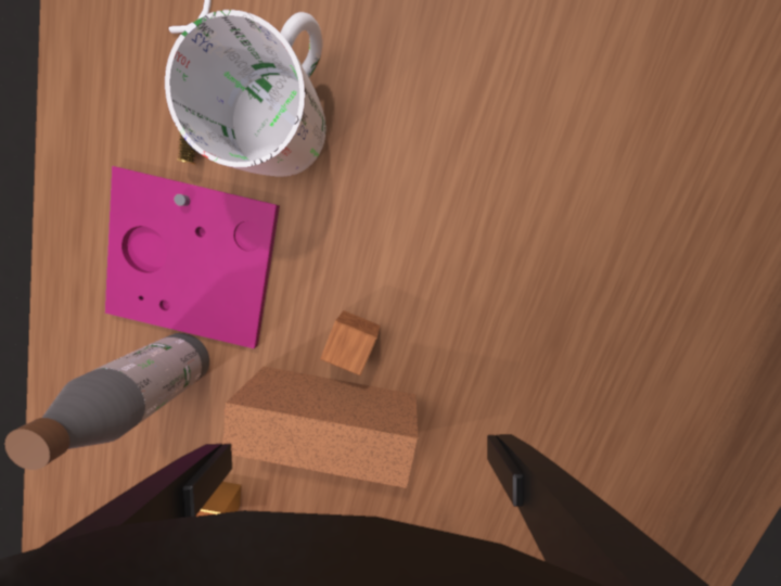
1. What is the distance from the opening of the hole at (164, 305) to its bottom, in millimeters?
Roughly 5 millimetres
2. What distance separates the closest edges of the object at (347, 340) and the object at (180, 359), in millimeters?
Roughly 136 millimetres
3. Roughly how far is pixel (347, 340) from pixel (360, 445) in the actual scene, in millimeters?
Roughly 92 millimetres
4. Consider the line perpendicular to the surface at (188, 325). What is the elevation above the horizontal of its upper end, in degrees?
Roughly 90 deg
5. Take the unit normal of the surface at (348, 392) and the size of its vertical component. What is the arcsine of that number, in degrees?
Roughly 0 deg
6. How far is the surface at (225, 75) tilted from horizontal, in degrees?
Roughly 86 deg
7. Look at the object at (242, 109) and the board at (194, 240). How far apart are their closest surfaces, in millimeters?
Roughly 25 millimetres
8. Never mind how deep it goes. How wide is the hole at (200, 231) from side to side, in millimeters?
Roughly 11 millimetres
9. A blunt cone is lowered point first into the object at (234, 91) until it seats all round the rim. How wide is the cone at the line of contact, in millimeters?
Roughly 93 millimetres
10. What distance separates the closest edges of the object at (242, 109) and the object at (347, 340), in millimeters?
Roughly 137 millimetres
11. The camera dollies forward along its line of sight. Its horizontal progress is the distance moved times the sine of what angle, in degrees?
Roughly 12 deg
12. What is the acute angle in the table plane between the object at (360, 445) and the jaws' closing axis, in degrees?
Roughly 11 deg
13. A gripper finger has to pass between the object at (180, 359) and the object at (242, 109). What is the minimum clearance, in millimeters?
Roughly 187 millimetres
